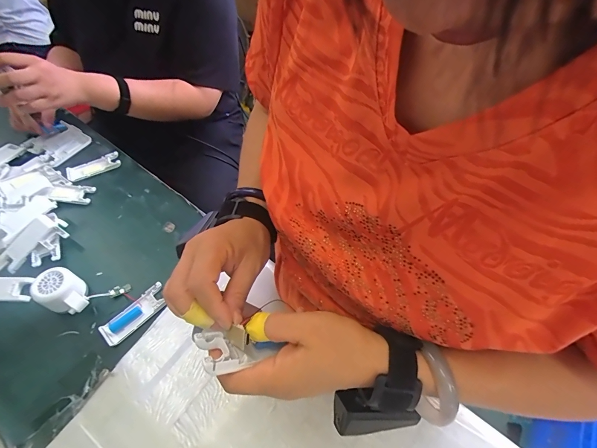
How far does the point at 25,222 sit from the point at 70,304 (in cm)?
20.5

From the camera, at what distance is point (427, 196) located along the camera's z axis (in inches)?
7.47

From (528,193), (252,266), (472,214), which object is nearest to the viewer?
(528,193)

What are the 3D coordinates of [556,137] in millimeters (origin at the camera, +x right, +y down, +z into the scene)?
(123, -41, 149)

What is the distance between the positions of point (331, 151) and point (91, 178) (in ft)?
2.028

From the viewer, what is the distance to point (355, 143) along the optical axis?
22.0 cm

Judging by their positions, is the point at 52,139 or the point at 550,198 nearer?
the point at 550,198

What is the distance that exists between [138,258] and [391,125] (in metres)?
0.516

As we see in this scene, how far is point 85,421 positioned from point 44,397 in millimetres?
82

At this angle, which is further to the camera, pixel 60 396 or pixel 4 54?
pixel 4 54

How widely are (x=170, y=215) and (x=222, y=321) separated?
0.417m

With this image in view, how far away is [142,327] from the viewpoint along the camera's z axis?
48.3cm

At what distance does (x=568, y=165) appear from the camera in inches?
5.94

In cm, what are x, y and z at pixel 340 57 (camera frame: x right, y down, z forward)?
(3.0, -11.6, 21.8)

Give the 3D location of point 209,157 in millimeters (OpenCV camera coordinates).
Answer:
(-264, -198, 928)

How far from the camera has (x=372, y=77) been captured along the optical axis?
19.3 centimetres

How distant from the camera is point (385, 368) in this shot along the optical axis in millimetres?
231

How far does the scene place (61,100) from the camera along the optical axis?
1.991ft

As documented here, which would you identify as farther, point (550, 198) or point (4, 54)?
point (4, 54)

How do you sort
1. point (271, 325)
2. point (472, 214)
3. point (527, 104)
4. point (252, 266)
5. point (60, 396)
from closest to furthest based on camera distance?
point (527, 104) → point (472, 214) → point (271, 325) → point (252, 266) → point (60, 396)

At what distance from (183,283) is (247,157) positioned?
0.207m

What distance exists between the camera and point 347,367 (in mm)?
230

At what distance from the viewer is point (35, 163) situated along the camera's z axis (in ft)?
2.133
